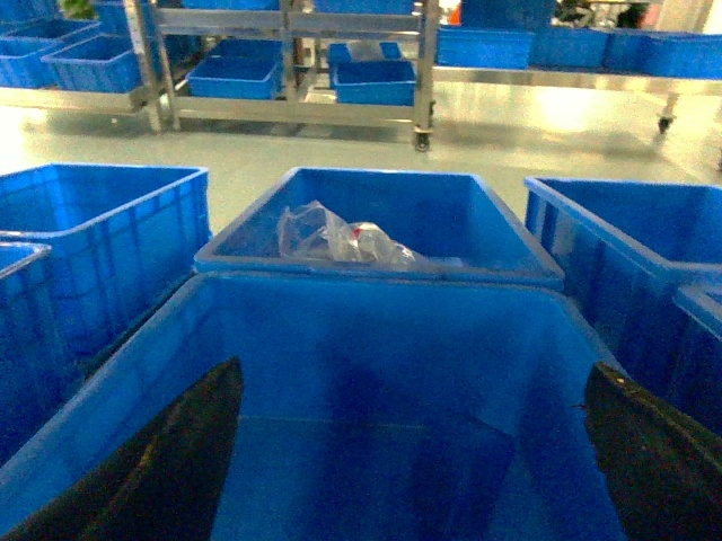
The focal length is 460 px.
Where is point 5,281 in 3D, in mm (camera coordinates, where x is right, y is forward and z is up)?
(-316, 391, 2)

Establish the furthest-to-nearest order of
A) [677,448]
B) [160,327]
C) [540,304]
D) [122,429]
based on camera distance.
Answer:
[540,304]
[160,327]
[122,429]
[677,448]

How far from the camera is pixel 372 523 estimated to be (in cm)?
36.4

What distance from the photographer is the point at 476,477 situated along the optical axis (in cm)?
39.5

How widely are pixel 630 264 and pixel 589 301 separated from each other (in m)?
0.114

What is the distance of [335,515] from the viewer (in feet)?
1.212

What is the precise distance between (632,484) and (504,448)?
359mm

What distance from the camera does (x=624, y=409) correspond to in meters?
0.087

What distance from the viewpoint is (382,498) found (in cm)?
38.2

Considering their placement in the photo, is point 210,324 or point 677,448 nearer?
point 677,448

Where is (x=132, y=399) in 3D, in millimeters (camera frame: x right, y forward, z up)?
(-148, 281, -72)

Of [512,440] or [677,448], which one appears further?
[512,440]

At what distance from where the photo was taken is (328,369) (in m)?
0.433

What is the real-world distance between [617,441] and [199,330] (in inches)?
13.66

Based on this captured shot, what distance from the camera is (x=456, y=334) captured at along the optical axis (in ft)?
1.344

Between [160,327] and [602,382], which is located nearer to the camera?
[602,382]

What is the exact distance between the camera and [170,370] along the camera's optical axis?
0.330 metres

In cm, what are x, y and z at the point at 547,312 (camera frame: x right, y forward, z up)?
(14.3, 37.2, -2.4)

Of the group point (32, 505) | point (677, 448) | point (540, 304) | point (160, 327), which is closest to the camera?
point (677, 448)

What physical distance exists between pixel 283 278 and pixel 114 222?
0.304 m

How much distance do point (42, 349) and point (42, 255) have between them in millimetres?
92

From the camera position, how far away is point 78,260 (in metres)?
0.506

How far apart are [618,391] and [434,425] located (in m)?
0.374
